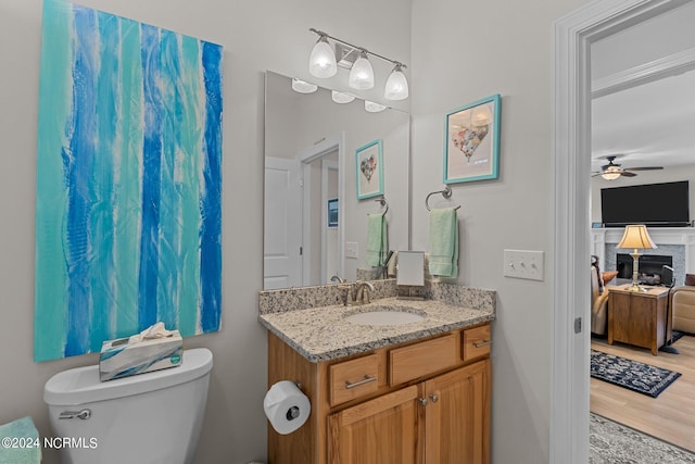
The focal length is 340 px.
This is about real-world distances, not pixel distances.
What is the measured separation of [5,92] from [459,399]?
192 centimetres

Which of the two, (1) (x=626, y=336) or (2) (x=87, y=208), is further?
(1) (x=626, y=336)

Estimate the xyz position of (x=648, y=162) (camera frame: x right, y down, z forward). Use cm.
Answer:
(552, -127, 628)

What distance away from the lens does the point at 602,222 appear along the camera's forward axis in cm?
748

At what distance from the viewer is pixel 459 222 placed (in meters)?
1.72

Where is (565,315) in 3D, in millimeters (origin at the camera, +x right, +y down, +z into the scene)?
(832, 320, 1312)

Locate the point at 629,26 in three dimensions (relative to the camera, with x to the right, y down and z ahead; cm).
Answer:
(100, -73, 121)

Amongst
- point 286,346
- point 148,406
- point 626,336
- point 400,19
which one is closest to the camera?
point 148,406

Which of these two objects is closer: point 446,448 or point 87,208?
point 87,208

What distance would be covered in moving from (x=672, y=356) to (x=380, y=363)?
3.98 meters

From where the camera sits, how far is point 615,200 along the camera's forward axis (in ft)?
23.8

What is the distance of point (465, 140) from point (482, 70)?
33 cm

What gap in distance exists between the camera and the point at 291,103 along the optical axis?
1.57m

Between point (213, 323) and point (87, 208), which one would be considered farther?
point (213, 323)

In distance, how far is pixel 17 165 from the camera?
1073 millimetres

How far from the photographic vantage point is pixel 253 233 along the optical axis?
1477 millimetres

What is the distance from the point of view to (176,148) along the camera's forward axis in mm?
1304

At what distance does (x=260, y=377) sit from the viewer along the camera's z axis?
4.84 ft

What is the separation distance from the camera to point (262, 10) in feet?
4.96

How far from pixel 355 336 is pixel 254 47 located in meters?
1.28

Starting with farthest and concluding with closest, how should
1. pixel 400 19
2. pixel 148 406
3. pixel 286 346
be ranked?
pixel 400 19 > pixel 286 346 > pixel 148 406

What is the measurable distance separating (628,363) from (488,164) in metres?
3.04

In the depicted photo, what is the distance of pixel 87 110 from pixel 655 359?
482 centimetres
